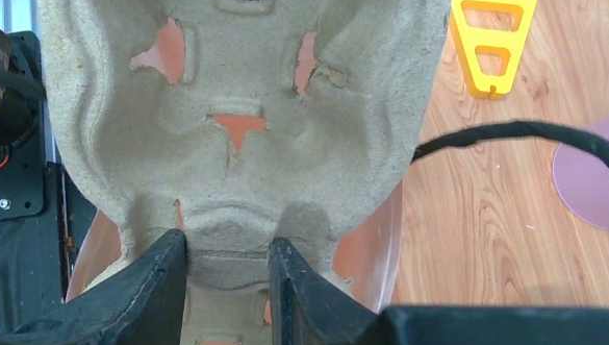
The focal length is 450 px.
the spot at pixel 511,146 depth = 48 cm
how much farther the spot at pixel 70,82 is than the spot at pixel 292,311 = 2 cm
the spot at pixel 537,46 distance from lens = 51 cm
